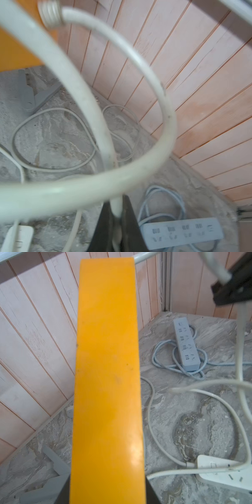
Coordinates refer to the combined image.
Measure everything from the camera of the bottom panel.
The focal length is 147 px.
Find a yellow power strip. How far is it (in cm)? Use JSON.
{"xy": [106, 365], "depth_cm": 6.1}
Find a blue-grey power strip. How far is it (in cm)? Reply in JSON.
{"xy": [186, 345], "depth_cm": 44.0}
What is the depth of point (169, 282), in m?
0.622
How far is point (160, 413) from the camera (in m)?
0.375
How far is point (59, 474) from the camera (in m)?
0.350
